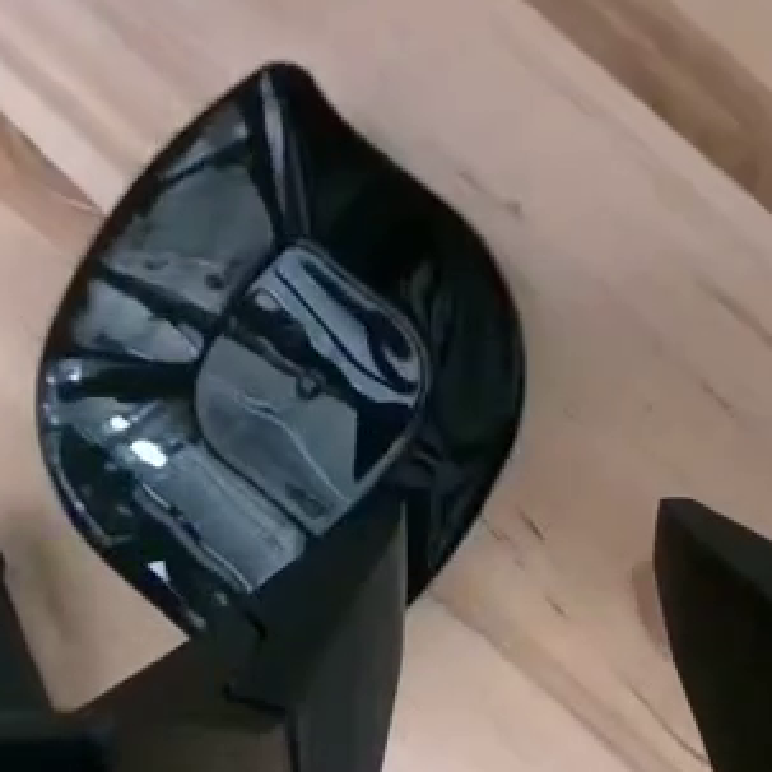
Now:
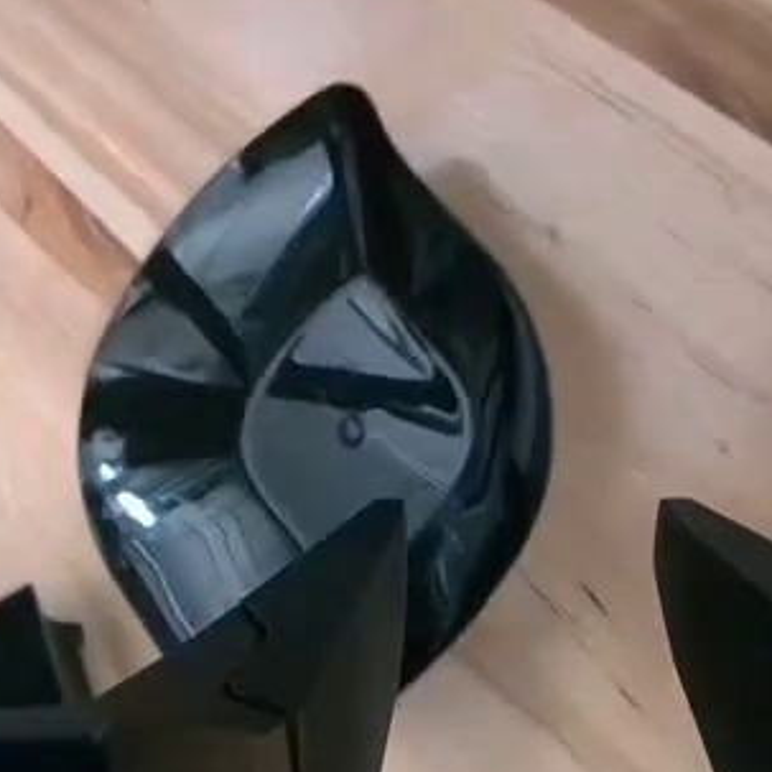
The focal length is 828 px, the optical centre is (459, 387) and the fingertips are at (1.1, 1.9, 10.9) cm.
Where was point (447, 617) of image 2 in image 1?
[427, 566]
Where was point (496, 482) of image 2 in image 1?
[462, 440]
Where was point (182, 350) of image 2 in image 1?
[142, 308]
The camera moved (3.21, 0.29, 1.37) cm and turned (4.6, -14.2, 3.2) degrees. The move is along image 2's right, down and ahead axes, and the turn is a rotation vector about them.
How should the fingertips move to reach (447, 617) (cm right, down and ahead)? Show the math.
Same point in image 1: (427, 566)
Lens distortion: small
With the camera's turn undone = (427, 566) rotated by (-4.6, 14.2, -3.2) degrees = (649, 638)
Disparity in x = 649 - 447 = 202 px
Pixels from centre = 649 - 459 = 190 px
Depth = (focal length × move right - pixels from centre × move ahead) / disparity = (828 × 3.21 - 190 × 1.37) / 202 = (2657.88 - 260.3) / 202 = 2397.58 / 202 = 11.9 cm
Right of the camera = (x - centre x) × depth / focal length = (447 - 459) × 11.9 / 828 = -0.2 cm
Down from the camera = (y - centre y) × depth / focal length = (617 - 387) × 11.9 / 828 = 3.3 cm
From the fingertips = (right, down, depth) - fingertips = (-0.2, 3.3, 11.9) - (1.1, 1.9, 10.9) = (-1.3, 1.4, 1.0) cm
Between the fingers? maybe
